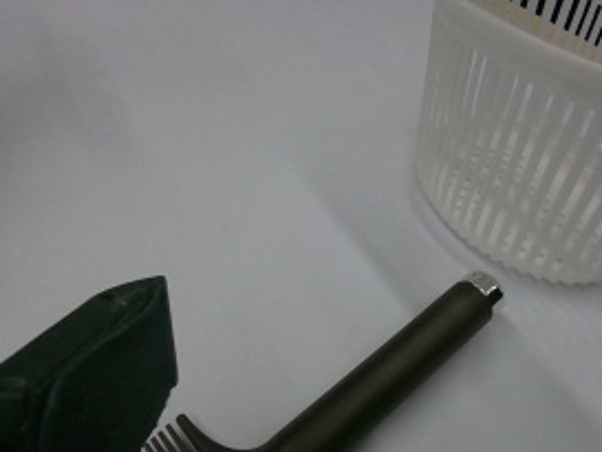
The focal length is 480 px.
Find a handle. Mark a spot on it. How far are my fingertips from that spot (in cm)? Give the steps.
Where the fingertips would meet: at (398, 292), depth ≈ 11.2 cm
Handle: at (340, 417), depth ≈ 14.5 cm
Forward = object depth - fingertip depth = 14.5 - 11.2 = 3.3 cm
Right of the fingertips ≈ -1.5 cm
Down from the fingertips ≈ 4.0 cm
Total distance = sqrt(forward^2 + right^2 + down^2) = sqrt(3.3^2 + (-1.5)^2 + 4.0^2) = 5.4 cm
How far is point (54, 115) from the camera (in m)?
0.27
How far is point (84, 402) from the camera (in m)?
0.06
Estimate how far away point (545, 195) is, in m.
0.17
